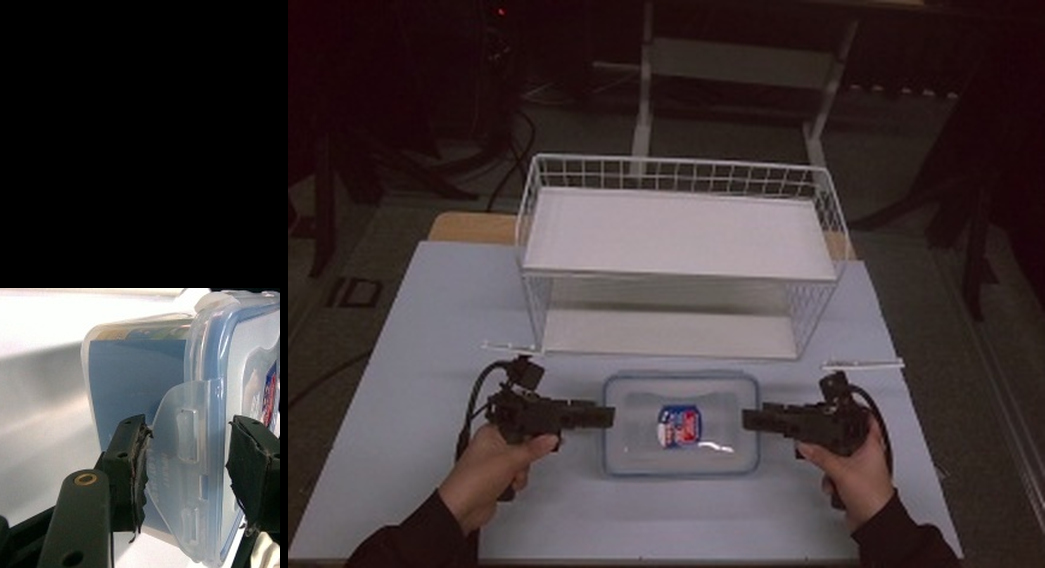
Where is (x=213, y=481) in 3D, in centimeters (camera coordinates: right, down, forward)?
(3.0, 2.2, 10.4)

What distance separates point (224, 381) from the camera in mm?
93

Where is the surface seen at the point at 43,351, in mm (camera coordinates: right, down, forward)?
(-67, -54, 191)

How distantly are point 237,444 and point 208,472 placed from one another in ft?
0.056

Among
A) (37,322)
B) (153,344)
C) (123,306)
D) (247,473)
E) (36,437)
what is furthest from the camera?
(123,306)

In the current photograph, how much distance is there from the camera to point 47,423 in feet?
0.562

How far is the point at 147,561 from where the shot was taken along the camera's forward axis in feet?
0.605

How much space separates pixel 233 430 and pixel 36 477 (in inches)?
4.47

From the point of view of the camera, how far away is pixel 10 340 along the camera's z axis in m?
0.177

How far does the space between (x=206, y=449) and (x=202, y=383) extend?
0.083 feet

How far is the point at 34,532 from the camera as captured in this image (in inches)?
2.63

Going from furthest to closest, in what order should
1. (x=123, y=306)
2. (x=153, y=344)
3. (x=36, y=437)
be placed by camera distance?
1. (x=123, y=306)
2. (x=36, y=437)
3. (x=153, y=344)

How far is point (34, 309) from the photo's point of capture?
199 mm

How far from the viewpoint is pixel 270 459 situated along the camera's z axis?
0.229ft

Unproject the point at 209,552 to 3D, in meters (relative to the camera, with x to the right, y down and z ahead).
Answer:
(0.033, 0.059, 0.119)

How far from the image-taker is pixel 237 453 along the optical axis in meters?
0.092

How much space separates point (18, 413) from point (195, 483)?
4.45 inches

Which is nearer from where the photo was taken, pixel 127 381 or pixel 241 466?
pixel 241 466

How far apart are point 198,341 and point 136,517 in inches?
2.47

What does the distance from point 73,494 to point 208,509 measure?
0.066m

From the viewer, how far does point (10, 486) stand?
143mm

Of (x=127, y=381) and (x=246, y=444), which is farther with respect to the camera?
(x=127, y=381)

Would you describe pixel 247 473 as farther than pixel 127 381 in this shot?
No
